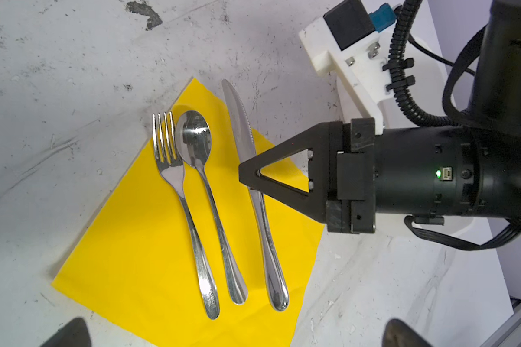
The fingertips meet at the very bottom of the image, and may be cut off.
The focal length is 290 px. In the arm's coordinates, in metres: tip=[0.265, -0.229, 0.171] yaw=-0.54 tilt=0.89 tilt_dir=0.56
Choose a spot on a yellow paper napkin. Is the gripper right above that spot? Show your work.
Yellow paper napkin: at (127, 274)
Where the gripper would land: (137, 298)
Gap right in the picture ≈ -0.009 m
Gap up in the picture ≈ 0.017 m
Picture right, in the arm's axes = (cos(yaw), sin(yaw)) = (cos(-0.54), sin(-0.54)) = (0.858, -0.514)
Picture up, in the arm's axes = (-sin(yaw), cos(yaw)) = (0.514, 0.858)
Move = gap right * picture right + gap up * picture up = -0.009 * (0.858, -0.514) + 0.017 * (0.514, 0.858) = (0.001, 0.019) m
New position = tip + move = (0.265, -0.229) + (0.001, 0.019) = (0.266, -0.210) m
Length of the move = sqrt(0.001^2 + 0.019^2) = 0.019 m
Lined up (within 0.02 m)? 0.019 < 0.02, so yes
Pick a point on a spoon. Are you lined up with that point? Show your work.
Spoon: at (193, 138)
Where the gripper would land: (137, 298)
Gap right in the picture ≈ 0.032 m
Gap up in the picture ≈ 0.121 m
Picture right, in the arm's axes = (cos(yaw), sin(yaw)) = (cos(-0.54), sin(-0.54)) = (0.858, -0.514)
Picture up, in the arm's axes = (-sin(yaw), cos(yaw)) = (0.514, 0.858)
Move = gap right * picture right + gap up * picture up = 0.032 * (0.858, -0.514) + 0.121 * (0.514, 0.858) = (0.090, 0.087) m
New position = tip + move = (0.265, -0.229) + (0.090, 0.087) = (0.355, -0.142) m
Length of the move = sqrt(0.090^2 + 0.087^2) = 0.125 m
Lined up (within 0.02 m)? 0.125 >= 0.02, so no
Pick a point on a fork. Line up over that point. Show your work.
Fork: at (170, 163)
Where the gripper would land: (137, 298)
Gap right in the picture ≈ 0.017 m
Gap up in the picture ≈ 0.100 m
Picture right, in the arm's axes = (cos(yaw), sin(yaw)) = (cos(-0.54), sin(-0.54)) = (0.858, -0.514)
Picture up, in the arm's axes = (-sin(yaw), cos(yaw)) = (0.514, 0.858)
Move = gap right * picture right + gap up * picture up = 0.017 * (0.858, -0.514) + 0.100 * (0.514, 0.858) = (0.066, 0.077) m
New position = tip + move = (0.265, -0.229) + (0.066, 0.077) = (0.331, -0.152) m
Length of the move = sqrt(0.066^2 + 0.077^2) = 0.101 m
Already lined up (within 0.02 m)? 0.101 >= 0.02, so no
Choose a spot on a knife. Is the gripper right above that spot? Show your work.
Knife: at (242, 131)
Where the gripper would land: (137, 298)
Gap right in the picture ≈ 0.081 m
Gap up in the picture ≈ 0.137 m
Picture right, in the arm's axes = (cos(yaw), sin(yaw)) = (cos(-0.54), sin(-0.54)) = (0.858, -0.514)
Picture up, in the arm's axes = (-sin(yaw), cos(yaw)) = (0.514, 0.858)
Move = gap right * picture right + gap up * picture up = 0.081 * (0.858, -0.514) + 0.137 * (0.514, 0.858) = (0.140, 0.076) m
New position = tip + move = (0.265, -0.229) + (0.140, 0.076) = (0.405, -0.153) m
Length of the move = sqrt(0.140^2 + 0.076^2) = 0.159 m
Lined up (within 0.02 m)? 0.159 >= 0.02, so no
